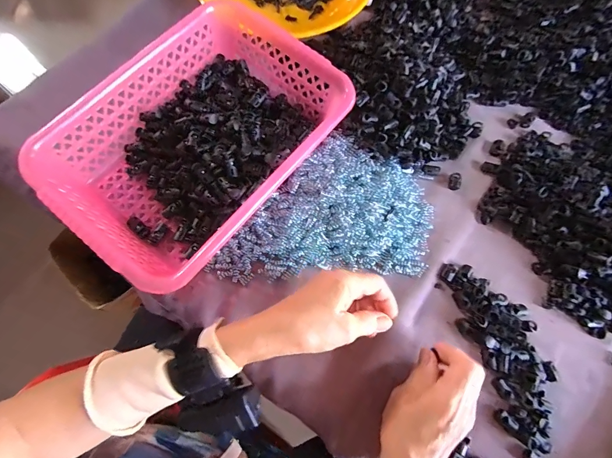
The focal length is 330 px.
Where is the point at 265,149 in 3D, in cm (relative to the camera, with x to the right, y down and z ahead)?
(-4.5, -8.4, 34.7)

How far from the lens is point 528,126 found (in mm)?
465

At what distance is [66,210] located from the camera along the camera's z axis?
0.932 ft

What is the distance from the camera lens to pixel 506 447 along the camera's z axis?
34.5 centimetres

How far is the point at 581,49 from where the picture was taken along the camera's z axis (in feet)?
1.48

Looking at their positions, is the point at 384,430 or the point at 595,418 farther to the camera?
the point at 595,418

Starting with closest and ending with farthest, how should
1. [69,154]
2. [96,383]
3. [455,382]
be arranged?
[96,383]
[455,382]
[69,154]

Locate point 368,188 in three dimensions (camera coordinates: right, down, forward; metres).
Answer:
(0.070, -0.046, 0.387)

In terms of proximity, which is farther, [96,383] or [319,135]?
[319,135]

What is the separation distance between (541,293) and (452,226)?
0.12 metres

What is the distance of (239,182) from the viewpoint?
33.7 cm

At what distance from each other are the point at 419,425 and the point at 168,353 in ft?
0.71

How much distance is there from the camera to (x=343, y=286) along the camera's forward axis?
27.8cm

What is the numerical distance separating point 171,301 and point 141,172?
0.516 feet

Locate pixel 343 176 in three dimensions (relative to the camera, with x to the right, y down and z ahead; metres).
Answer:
(0.041, -0.061, 0.388)

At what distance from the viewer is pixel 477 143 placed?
446 mm

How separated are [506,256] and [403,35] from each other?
1.031 feet

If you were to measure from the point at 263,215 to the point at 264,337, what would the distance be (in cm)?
15.6

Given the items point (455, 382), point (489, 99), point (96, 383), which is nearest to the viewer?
point (96, 383)

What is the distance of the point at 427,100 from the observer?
16.12 inches

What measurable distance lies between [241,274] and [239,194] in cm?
8.8

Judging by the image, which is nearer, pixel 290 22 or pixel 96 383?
pixel 96 383

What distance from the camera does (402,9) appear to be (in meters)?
0.48
